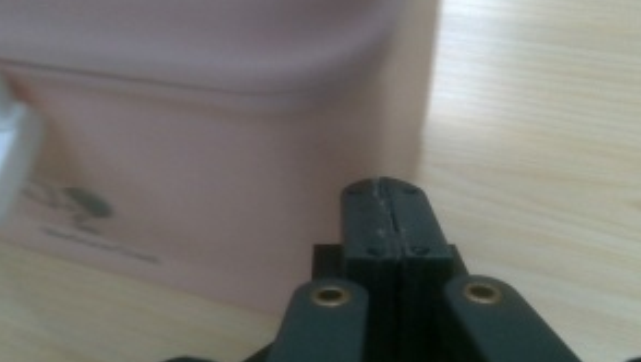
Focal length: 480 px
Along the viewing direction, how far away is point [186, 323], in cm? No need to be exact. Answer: approximately 20 cm
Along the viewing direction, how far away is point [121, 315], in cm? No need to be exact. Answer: approximately 20 cm
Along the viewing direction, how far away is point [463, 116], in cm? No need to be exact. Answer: approximately 27 cm
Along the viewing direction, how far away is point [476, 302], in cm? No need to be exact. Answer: approximately 7 cm
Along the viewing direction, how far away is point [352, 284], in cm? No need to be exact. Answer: approximately 7 cm
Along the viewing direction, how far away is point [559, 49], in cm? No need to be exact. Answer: approximately 30 cm
